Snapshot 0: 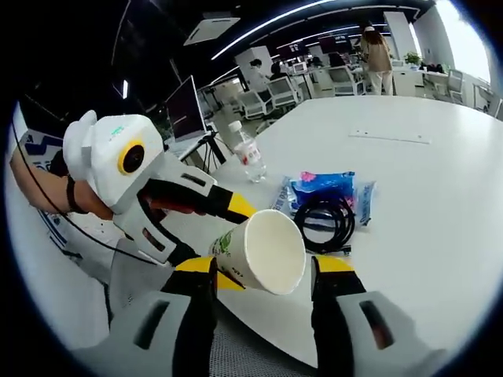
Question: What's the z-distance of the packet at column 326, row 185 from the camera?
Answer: 0.30 m

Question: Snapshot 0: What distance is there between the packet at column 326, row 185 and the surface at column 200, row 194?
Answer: 0.23 m

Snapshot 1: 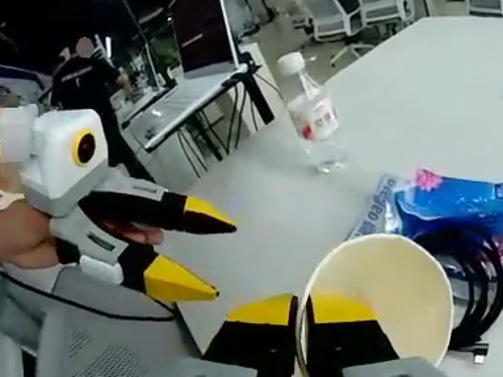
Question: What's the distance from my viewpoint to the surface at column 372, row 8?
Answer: 2.18 m

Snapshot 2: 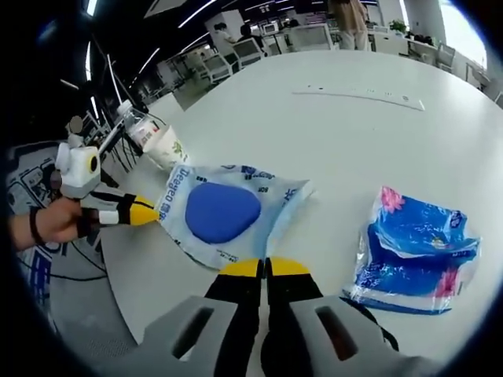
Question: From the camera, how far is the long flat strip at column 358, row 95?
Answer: 0.26 m

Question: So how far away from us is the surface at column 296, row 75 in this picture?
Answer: 0.42 m

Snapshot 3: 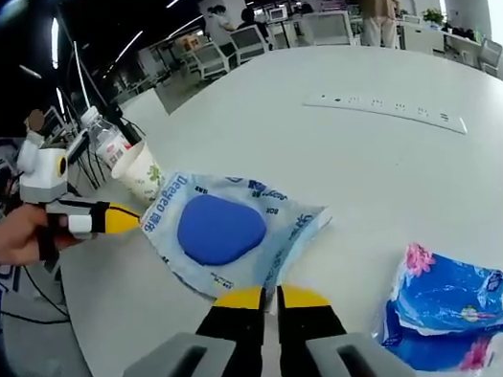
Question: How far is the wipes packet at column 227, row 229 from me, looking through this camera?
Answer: 0.20 m

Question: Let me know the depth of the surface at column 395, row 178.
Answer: 0.18 m

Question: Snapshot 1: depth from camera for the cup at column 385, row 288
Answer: 0.11 m

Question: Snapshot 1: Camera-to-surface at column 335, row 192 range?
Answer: 0.36 m

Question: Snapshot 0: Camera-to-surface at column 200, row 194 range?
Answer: 0.15 m

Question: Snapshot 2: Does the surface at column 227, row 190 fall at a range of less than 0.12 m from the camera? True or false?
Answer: false

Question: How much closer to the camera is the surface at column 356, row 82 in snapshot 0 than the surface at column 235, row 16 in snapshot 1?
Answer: 3.05 m

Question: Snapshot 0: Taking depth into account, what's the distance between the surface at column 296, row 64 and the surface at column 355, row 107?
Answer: 3.18 m

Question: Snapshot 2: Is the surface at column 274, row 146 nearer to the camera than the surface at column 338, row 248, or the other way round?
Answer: the surface at column 338, row 248

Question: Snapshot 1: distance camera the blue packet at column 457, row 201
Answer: 0.21 m

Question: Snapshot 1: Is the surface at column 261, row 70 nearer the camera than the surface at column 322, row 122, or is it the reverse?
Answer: the surface at column 322, row 122

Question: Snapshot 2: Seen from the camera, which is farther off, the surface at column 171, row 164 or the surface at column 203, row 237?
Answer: the surface at column 171, row 164

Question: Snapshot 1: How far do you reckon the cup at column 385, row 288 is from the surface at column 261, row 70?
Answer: 2.05 m

